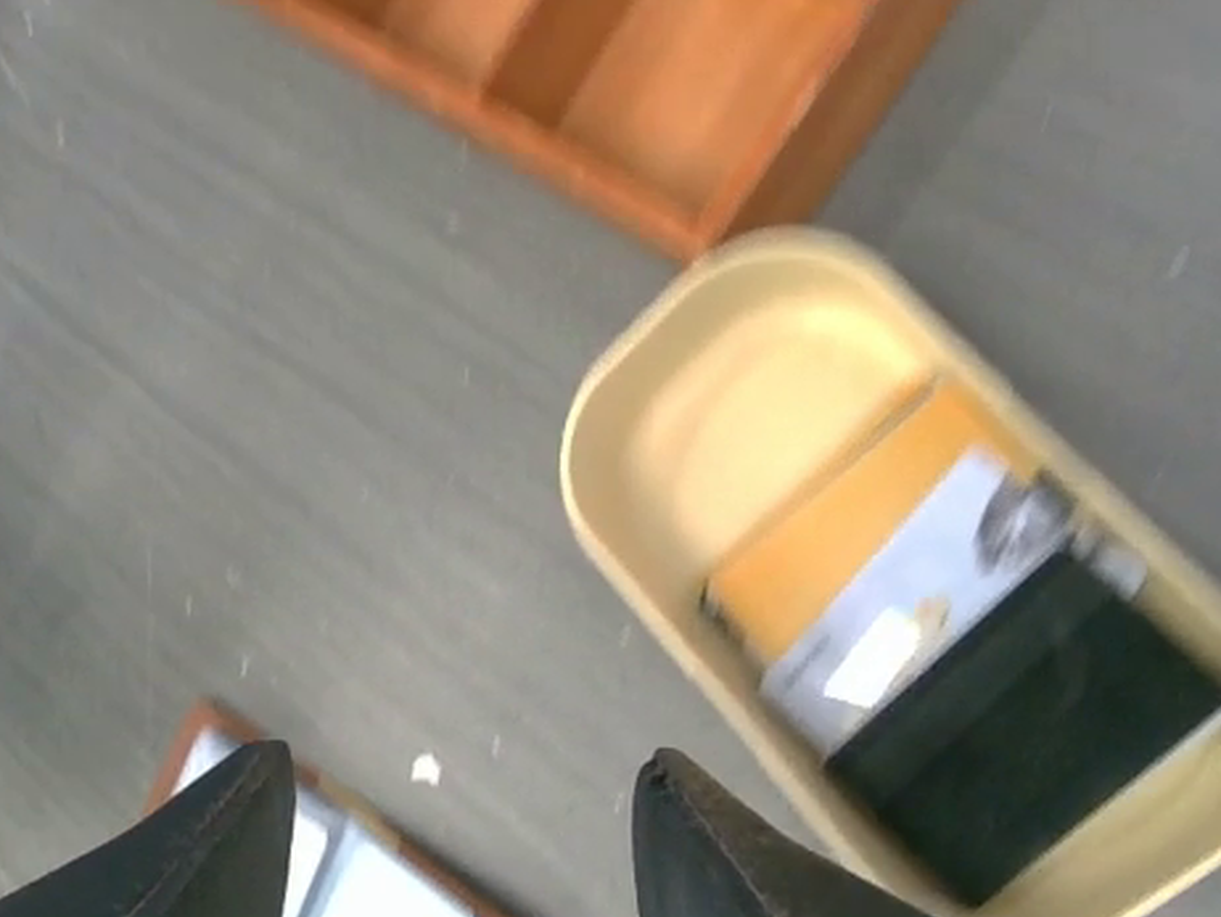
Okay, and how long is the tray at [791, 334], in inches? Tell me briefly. In the real world, the longest dimension of the tray at [791, 334] is about 7.6 inches.
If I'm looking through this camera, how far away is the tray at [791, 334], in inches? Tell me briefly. Measured from the camera, the tray at [791, 334] is 12.9 inches away.
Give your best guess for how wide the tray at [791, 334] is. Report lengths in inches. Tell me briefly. From the image, the width of the tray at [791, 334] is estimated at 4.2 inches.
